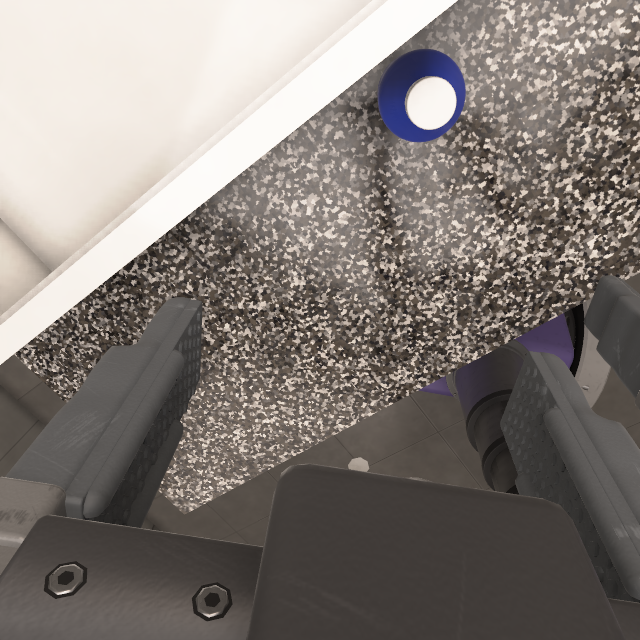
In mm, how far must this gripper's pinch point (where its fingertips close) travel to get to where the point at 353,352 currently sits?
471

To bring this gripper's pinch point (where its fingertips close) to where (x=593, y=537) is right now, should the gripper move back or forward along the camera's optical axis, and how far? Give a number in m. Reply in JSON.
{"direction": "back", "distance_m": 0.052}

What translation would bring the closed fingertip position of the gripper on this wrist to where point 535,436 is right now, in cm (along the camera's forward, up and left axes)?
(-2.0, -1.7, -4.6)

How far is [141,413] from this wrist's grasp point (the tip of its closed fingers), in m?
0.071

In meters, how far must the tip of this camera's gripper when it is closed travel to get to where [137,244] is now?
0.245

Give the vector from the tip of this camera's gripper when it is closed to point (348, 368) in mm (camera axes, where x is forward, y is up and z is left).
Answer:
(480, -46, -24)

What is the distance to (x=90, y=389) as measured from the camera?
0.109 meters

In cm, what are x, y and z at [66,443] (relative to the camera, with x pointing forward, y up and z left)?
(9.4, -2.2, 4.6)

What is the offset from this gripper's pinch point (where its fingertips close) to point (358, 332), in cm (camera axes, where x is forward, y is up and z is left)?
(45.7, -0.1, -3.4)

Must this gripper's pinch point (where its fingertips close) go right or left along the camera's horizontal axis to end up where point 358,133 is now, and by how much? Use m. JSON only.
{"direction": "right", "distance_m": 0.027}

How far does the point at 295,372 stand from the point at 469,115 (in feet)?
1.140

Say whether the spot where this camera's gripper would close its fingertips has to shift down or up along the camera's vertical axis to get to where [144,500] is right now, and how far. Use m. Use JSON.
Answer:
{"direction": "down", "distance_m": 0.026}

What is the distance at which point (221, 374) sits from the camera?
65.9 centimetres

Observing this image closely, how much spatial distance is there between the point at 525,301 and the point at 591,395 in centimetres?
76.9

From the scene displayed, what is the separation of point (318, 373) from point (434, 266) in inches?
7.62

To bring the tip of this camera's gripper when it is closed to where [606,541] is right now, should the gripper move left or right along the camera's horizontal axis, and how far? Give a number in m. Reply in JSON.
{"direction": "right", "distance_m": 0.042}

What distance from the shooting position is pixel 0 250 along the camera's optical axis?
538 mm

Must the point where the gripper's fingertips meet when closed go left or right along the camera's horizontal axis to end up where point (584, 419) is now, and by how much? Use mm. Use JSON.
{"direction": "right", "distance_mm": 51}

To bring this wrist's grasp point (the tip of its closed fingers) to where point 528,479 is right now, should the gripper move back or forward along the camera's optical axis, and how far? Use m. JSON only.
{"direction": "back", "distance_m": 0.021}

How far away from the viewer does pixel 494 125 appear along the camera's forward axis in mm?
502
